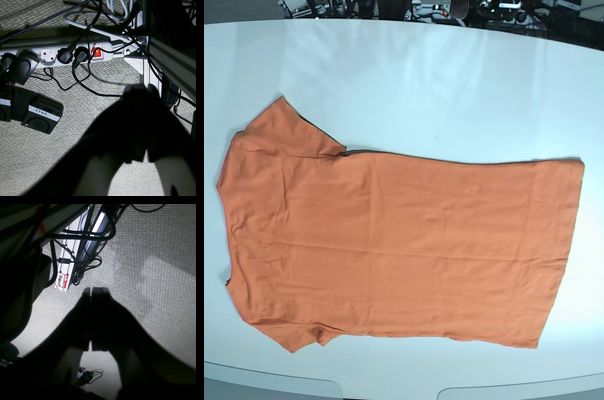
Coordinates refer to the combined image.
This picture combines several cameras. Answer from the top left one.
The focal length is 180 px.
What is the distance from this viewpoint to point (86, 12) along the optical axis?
2.080ft

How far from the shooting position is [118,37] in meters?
0.608

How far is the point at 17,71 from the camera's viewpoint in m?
0.652

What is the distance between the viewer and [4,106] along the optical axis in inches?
30.93

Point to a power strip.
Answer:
[39,55]

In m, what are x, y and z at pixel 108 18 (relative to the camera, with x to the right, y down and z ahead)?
(0.037, -0.275, 0.634)

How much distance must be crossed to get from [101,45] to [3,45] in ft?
1.029

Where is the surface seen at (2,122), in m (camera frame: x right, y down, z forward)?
(-0.388, 0.106, 0.850)

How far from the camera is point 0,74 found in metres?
0.708

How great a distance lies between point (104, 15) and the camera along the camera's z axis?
633 mm

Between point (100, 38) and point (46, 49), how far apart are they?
6.90 inches

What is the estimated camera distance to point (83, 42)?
61.9 centimetres

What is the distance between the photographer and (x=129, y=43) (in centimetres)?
60.2
